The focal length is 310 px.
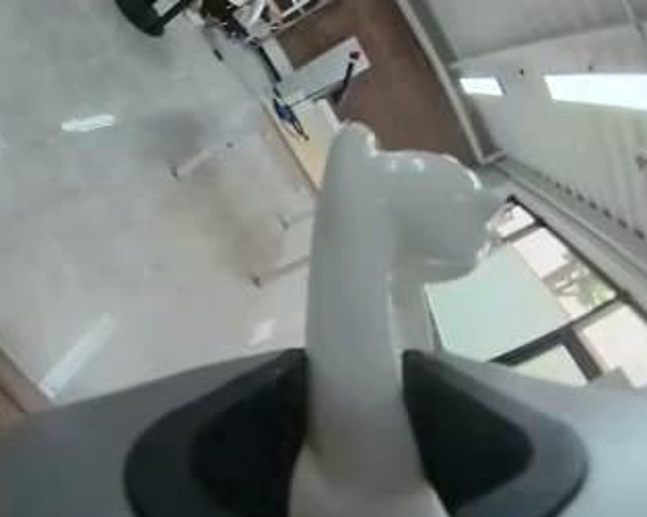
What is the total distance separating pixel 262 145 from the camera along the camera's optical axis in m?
2.927

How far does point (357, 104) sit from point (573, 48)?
11.583 feet

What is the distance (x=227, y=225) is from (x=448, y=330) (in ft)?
7.727

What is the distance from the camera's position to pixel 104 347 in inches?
39.21

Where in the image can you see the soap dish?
(371,305)

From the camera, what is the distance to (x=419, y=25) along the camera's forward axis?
3468 millimetres

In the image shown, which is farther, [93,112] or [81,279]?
[93,112]

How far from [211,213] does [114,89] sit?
2.962ft

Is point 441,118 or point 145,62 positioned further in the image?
point 441,118

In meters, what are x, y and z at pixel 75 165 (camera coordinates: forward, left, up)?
(1.084, 1.048, 0.344)

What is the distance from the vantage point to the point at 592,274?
92.16 inches

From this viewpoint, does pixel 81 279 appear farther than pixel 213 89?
No

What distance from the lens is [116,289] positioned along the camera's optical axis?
44.17 inches

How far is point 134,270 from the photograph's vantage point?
1.231 m

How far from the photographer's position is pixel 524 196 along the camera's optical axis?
358.2 cm

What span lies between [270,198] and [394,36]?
344.8cm

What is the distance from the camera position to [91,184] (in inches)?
45.02

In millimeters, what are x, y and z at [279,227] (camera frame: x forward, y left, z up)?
(2590, 373, 255)
